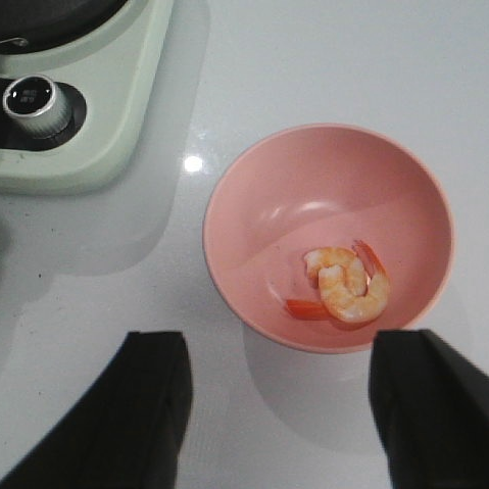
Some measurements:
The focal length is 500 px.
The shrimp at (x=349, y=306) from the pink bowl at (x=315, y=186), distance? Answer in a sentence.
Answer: Taking depth into account, the shrimp at (x=349, y=306) and the pink bowl at (x=315, y=186) are 8.0 cm apart.
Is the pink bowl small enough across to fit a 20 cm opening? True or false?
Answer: True
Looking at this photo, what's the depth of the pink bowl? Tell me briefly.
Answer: The depth of the pink bowl is 32.1 cm.
